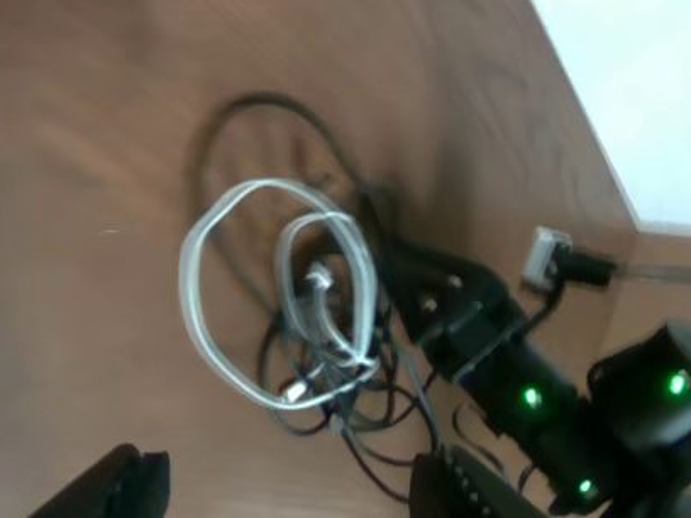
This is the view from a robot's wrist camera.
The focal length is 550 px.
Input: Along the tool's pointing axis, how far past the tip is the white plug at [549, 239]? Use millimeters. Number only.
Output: 274
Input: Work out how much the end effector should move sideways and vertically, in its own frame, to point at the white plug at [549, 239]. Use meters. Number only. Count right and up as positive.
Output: 0.173, -0.064
